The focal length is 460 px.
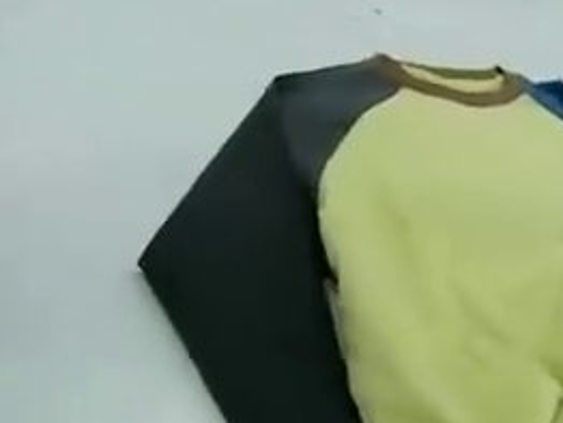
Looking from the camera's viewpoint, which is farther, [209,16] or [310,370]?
[209,16]

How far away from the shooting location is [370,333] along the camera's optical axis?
18.6 centimetres

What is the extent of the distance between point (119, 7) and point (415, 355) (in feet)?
1.51

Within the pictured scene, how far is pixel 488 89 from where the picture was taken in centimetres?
34.6

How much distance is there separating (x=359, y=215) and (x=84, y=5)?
0.44 metres

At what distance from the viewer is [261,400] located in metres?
0.16

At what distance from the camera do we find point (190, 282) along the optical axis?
20.1 centimetres

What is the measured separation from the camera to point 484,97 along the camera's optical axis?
33.3cm

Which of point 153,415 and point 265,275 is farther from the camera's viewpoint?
point 265,275

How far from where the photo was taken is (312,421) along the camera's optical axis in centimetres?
15.8

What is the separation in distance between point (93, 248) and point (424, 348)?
168 mm

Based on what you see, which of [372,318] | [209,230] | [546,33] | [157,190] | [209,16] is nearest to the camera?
[372,318]

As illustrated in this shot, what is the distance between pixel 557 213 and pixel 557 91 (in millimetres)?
171

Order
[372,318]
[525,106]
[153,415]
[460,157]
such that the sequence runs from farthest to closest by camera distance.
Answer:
[525,106] → [460,157] → [372,318] → [153,415]

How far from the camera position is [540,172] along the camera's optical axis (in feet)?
0.91

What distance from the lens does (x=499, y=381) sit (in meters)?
0.17

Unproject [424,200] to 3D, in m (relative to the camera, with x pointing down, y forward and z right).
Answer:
(-0.007, 0.246, 0.079)

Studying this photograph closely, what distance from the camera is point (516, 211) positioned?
9.74 inches

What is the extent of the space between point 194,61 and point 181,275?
0.21 meters

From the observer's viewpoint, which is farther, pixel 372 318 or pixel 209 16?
pixel 209 16

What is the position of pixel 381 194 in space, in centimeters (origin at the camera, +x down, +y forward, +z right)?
(-1.0, 24.6, 5.4)

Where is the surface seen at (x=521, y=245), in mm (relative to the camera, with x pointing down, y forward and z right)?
(15, 228, 132)

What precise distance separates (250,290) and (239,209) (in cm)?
4.9
